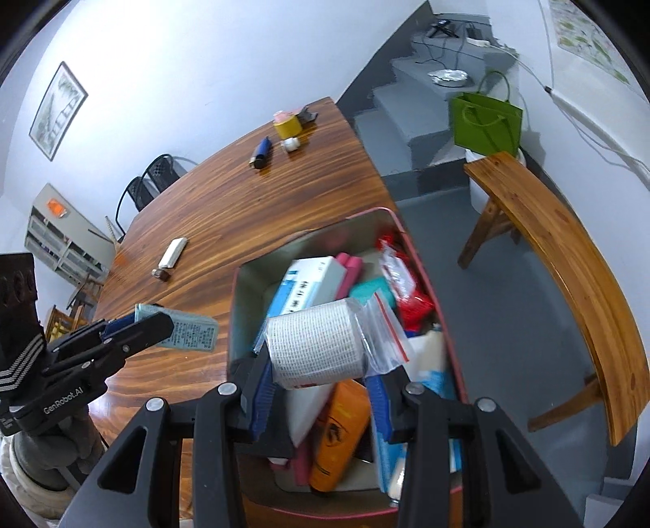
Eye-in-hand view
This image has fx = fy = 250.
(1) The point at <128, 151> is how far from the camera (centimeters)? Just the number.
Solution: 165
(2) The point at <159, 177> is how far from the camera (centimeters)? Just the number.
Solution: 184
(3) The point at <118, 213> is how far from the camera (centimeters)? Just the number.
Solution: 212
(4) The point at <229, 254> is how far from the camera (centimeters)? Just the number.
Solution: 39
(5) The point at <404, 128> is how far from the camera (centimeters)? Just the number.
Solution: 105
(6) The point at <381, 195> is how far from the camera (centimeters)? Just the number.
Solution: 32
